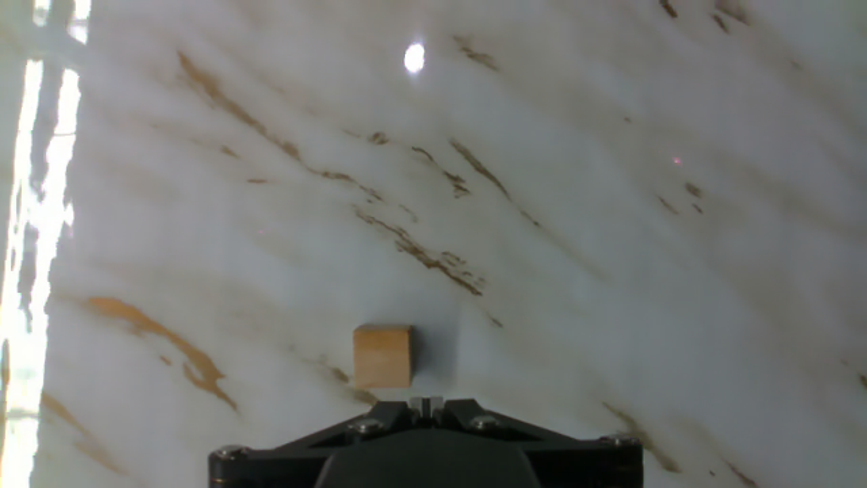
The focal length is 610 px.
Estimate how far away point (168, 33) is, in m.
0.36
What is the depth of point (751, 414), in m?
0.34
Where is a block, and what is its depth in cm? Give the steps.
Location: (381, 340)
Opposite edges: (382, 326), (382, 387)
Span in pixels = 387 - 326 = 61 px
Real span ≈ 3.2 cm
Depth = focal length * real span / span in pixels = 610 * 3.2 / 61 = 32.0 cm
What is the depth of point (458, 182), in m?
0.35
